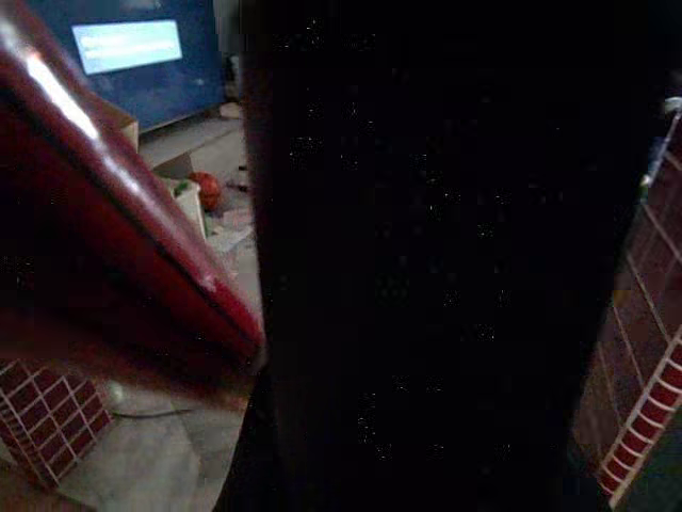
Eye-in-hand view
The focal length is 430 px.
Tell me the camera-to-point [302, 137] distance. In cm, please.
5.2
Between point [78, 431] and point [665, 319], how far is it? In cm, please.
103.4
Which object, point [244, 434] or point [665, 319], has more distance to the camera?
point [665, 319]
